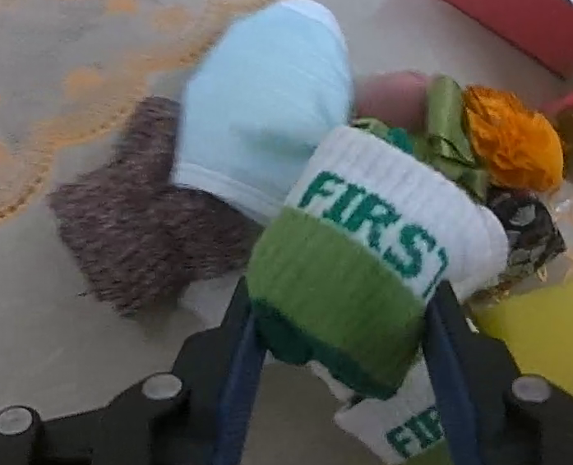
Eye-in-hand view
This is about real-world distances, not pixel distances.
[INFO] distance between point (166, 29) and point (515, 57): 19.8 cm
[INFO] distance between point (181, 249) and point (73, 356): 6.6 cm
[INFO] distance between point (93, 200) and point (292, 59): 9.4 cm
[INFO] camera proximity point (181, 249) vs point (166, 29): point (181, 249)
